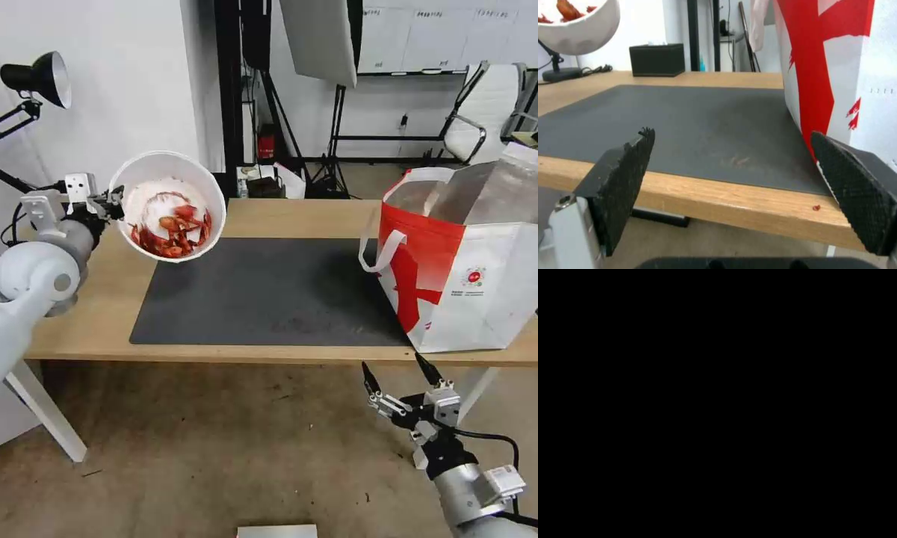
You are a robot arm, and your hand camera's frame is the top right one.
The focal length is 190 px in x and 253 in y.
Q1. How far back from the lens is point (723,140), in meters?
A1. Around 0.347m.

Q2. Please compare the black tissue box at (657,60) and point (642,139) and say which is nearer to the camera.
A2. Point (642,139).

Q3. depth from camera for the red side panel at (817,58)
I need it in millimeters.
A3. Around 206mm.

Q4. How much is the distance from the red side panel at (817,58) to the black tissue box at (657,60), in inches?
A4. Around 27.9in.

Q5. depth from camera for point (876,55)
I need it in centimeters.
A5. Around 17.0cm.

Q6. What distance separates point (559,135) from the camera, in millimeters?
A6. Around 391mm.

